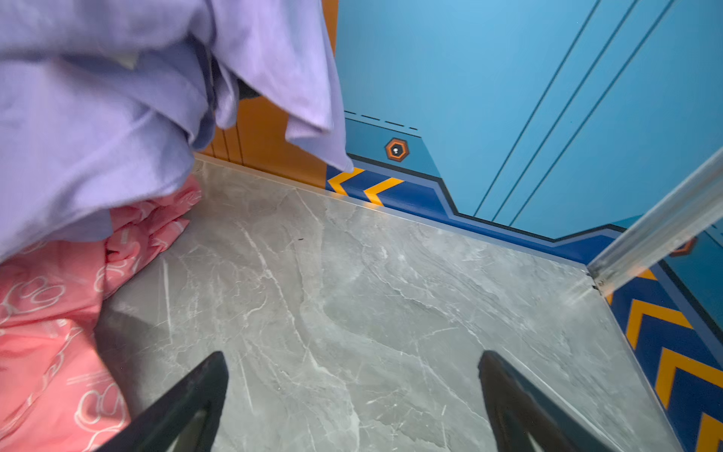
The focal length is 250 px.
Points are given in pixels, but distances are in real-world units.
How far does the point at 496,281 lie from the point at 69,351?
1.816ft

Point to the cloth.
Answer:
(98,118)

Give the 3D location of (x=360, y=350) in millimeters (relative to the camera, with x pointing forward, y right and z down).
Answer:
(330, 9, 160)

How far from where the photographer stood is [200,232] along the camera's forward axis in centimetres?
42.8

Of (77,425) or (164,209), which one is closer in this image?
(77,425)

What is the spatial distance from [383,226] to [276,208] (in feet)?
0.690

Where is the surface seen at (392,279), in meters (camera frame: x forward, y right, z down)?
(0.413, 0.063, 0.093)

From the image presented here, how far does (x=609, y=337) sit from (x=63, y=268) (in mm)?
750

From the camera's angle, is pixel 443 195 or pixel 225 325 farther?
pixel 443 195

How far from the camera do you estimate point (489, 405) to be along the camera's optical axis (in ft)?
0.288

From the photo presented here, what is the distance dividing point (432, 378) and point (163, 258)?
412mm

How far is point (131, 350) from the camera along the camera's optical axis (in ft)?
0.970

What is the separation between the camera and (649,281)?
1.450 ft

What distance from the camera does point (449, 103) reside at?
418 millimetres

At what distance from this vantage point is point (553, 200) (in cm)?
47.1

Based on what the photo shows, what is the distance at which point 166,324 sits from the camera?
31.9cm

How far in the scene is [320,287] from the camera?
0.385 meters

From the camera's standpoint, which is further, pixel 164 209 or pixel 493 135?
pixel 493 135
